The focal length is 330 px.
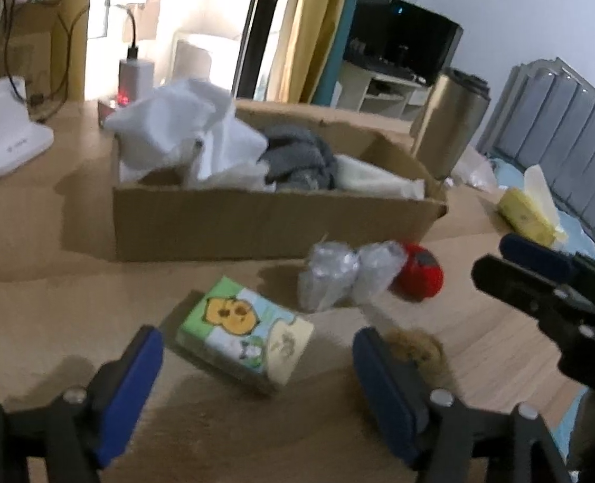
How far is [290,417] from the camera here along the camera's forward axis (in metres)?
0.161

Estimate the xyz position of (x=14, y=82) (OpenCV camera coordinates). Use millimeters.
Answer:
(-300, -181, 218)

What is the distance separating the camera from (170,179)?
20.6 centimetres

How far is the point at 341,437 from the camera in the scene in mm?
159

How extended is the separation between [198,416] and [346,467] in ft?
0.284

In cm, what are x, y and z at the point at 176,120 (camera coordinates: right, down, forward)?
(-8.0, -8.4, 19.8)

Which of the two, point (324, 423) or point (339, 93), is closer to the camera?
point (324, 423)

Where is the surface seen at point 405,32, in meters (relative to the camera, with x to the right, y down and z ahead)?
(0.680, -1.222, 1.544)

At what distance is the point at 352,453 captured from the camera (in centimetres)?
15.3

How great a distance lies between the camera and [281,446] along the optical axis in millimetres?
146

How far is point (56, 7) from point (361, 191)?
16.89 inches

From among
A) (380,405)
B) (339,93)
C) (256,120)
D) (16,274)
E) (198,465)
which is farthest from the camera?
(339,93)

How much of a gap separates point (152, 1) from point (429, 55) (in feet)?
6.324

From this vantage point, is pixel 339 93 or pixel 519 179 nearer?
pixel 339 93

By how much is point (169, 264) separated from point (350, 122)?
0.443 m

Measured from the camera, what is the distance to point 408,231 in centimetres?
26.5

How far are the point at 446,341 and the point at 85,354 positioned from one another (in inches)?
10.13

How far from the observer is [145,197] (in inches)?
6.43

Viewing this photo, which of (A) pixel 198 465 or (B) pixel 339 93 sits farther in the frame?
(B) pixel 339 93

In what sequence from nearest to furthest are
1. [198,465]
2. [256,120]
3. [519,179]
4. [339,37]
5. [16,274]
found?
[198,465], [16,274], [256,120], [339,37], [519,179]

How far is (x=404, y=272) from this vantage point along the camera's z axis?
25.4cm

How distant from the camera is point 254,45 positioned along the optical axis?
1127mm

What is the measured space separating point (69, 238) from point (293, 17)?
98.0 centimetres
